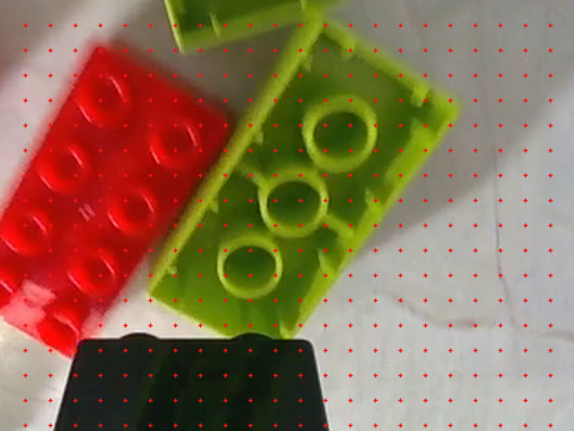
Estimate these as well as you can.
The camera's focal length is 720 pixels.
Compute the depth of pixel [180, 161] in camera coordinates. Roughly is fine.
Around 14 centimetres
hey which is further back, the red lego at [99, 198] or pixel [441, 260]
Pixel [441, 260]
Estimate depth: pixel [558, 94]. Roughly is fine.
Around 16 centimetres
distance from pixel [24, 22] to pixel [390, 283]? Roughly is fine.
Around 10 centimetres
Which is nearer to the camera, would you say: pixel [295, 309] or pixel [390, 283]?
Pixel [295, 309]
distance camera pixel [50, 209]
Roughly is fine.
Around 14 centimetres
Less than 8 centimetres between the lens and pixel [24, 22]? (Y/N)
N
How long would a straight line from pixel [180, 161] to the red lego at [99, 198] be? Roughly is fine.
Around 2 centimetres
